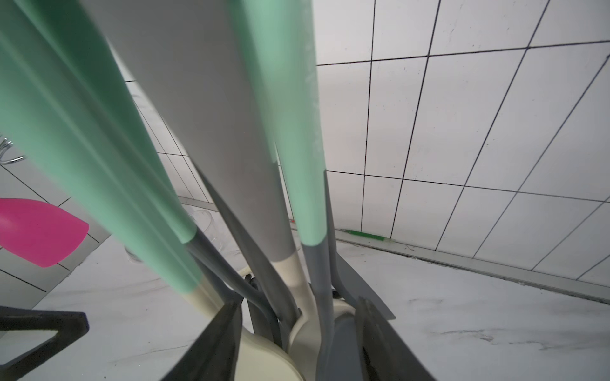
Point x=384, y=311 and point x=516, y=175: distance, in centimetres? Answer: about 23.2 centimetres
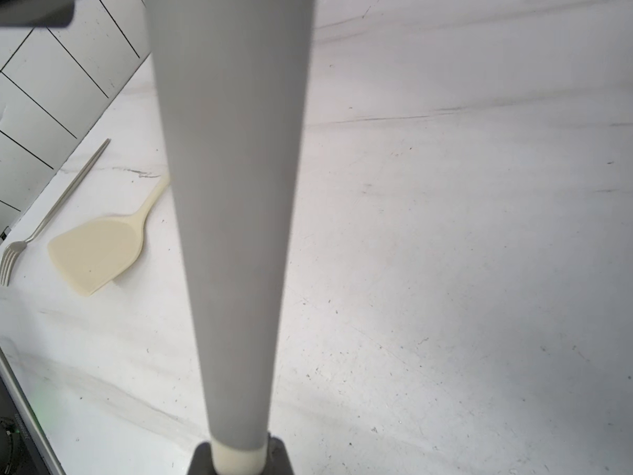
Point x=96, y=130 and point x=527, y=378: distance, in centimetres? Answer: about 53.4 centimetres
